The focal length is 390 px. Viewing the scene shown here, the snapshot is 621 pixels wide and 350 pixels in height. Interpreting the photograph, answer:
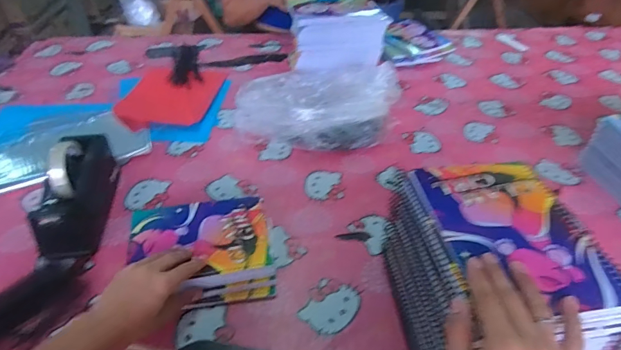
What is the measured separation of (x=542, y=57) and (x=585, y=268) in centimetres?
104.7

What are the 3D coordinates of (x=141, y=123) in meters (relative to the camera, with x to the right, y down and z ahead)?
(-0.377, -0.115, 0.874)

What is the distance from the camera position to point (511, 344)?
0.29 m

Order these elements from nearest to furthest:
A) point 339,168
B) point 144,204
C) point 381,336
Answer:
point 381,336 < point 144,204 < point 339,168

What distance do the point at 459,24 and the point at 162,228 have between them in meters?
2.59

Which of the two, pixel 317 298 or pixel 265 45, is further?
pixel 265 45

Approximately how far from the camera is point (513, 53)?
3.965ft

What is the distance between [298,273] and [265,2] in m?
1.07

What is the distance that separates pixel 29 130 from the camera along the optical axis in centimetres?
84.6

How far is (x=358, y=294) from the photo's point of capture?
560 millimetres

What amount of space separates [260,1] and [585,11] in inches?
75.26

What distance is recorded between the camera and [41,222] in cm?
54.0

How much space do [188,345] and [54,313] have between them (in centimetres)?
20.0

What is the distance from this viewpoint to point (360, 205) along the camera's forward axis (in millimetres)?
704

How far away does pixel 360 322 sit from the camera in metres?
0.53

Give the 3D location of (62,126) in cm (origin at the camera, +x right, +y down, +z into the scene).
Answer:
(-54.4, -10.6, 86.1)

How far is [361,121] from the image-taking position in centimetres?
79.6

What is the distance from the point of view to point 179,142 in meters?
0.83

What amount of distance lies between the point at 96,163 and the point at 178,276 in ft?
0.96

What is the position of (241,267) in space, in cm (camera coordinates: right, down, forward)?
(-9.6, 12.8, 54.6)

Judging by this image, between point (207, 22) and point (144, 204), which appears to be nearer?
point (144, 204)

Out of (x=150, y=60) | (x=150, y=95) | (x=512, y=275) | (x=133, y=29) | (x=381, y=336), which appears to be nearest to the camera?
(x=512, y=275)

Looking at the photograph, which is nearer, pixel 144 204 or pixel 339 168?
pixel 144 204
